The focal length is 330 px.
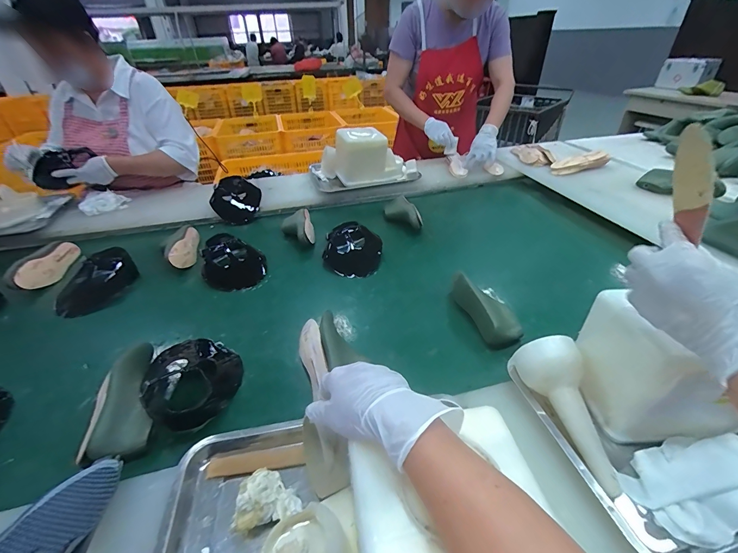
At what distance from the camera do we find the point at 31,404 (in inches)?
22.91

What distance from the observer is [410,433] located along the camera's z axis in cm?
25.1

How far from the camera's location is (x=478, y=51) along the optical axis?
1265mm

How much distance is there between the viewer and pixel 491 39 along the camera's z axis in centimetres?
124.5

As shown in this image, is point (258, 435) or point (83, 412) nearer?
point (258, 435)

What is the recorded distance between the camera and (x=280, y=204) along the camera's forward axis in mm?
1194

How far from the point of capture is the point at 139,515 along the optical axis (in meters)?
0.400

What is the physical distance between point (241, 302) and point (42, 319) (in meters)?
0.454

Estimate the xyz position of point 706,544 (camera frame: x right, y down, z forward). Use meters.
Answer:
(0.348, 0.276, 0.344)

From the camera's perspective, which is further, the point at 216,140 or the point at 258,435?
the point at 216,140

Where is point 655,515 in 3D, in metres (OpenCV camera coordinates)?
(0.319, 0.266, 0.372)

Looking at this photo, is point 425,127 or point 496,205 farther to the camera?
point 425,127

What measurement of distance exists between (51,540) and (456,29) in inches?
64.11

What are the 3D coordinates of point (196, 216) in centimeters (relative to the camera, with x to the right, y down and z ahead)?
(-58.7, -20.5, 114.3)

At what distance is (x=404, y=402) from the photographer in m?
0.279

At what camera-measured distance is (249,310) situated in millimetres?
778

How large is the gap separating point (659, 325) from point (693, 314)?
0.035 meters

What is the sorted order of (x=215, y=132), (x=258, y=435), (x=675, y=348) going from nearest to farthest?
(x=675, y=348) → (x=258, y=435) → (x=215, y=132)

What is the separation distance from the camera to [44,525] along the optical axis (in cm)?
39.1

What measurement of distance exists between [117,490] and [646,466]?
2.125ft

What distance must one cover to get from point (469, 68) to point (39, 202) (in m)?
1.628

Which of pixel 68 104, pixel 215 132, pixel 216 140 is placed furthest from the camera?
pixel 215 132

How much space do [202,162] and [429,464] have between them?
2.452 m
